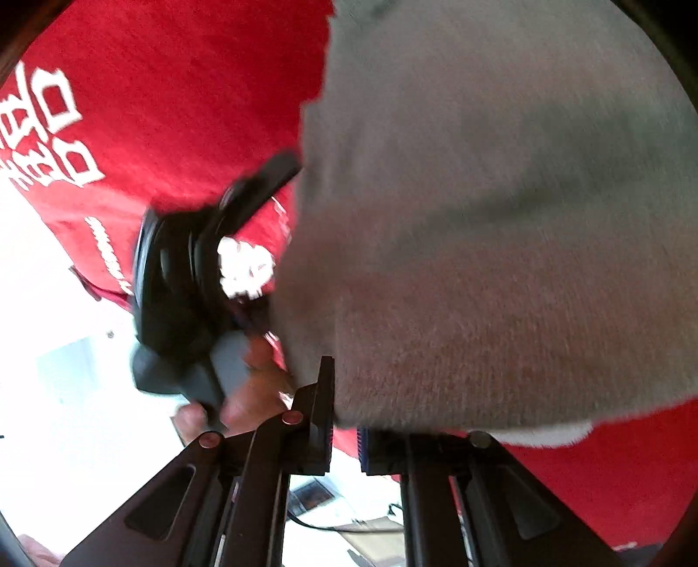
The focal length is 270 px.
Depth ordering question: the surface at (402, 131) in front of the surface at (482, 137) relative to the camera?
no
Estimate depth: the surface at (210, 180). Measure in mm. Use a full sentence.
The surface at (210, 180) has a depth from the camera of 311mm.
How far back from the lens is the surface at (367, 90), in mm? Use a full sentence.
The distance from the camera to the surface at (367, 90) is 150mm.
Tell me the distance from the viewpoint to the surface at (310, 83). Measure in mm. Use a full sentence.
Measured from the camera, the surface at (310, 83) is 213mm away.
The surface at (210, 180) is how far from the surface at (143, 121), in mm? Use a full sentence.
The real-world distance between the surface at (143, 121) and the surface at (210, 180) is approximately 134mm.
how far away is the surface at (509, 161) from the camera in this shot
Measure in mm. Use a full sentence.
The estimated depth of the surface at (509, 161) from the camera is 88mm.
